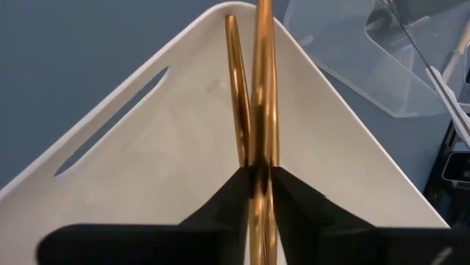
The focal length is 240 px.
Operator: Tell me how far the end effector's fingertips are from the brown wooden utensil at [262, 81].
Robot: about 43 mm
